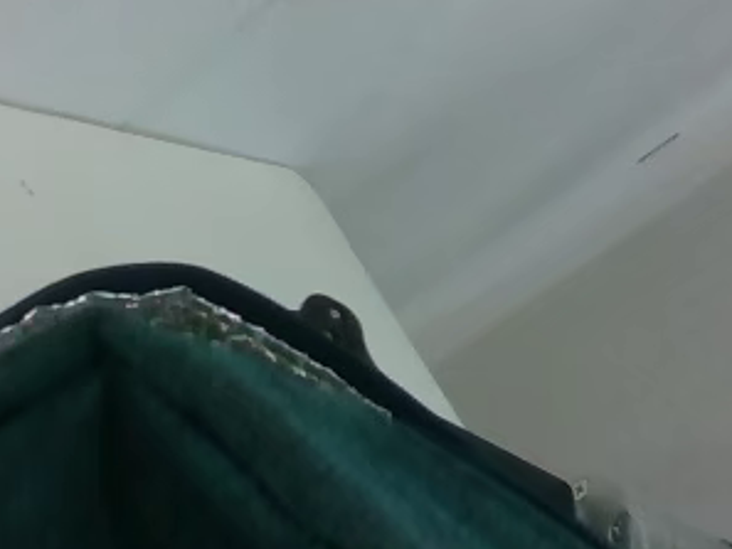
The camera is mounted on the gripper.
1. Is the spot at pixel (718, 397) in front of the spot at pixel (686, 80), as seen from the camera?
nope
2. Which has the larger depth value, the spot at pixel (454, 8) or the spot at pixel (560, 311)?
the spot at pixel (560, 311)
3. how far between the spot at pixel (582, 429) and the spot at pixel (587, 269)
0.19 m
